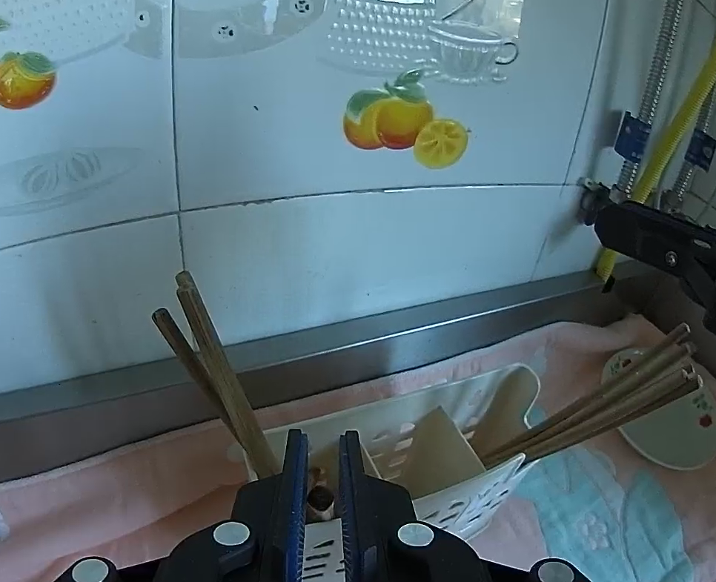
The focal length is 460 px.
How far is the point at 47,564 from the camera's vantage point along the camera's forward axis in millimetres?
235

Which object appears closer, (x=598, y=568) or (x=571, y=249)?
(x=598, y=568)

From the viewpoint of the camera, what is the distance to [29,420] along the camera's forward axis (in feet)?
0.784

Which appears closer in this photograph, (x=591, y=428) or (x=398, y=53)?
(x=591, y=428)

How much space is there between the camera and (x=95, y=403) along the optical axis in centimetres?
26.0

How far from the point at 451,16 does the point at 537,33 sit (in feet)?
0.266

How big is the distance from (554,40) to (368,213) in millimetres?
204

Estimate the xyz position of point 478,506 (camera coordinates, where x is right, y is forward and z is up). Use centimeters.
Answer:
(8.2, 27.0, -14.0)

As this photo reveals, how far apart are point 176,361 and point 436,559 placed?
0.270 meters

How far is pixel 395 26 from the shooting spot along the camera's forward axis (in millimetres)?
237

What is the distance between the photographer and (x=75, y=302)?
9.49 inches

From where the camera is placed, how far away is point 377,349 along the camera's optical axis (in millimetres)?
356

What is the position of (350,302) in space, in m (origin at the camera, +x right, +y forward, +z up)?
(-0.005, 0.349, -0.008)

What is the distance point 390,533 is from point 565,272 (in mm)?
460

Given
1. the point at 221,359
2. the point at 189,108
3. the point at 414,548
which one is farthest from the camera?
the point at 189,108

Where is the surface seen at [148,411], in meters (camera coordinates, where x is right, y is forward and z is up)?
(-0.143, 0.282, -0.081)

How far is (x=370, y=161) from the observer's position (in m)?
0.285

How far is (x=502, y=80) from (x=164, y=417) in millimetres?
339

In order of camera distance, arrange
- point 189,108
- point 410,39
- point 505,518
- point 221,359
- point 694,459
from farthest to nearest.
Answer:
point 694,459, point 505,518, point 410,39, point 189,108, point 221,359

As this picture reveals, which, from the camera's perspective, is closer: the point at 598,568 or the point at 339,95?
the point at 339,95

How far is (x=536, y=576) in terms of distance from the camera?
6.1 centimetres

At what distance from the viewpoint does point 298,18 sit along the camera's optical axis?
0.212m

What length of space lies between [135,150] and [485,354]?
34.1 cm
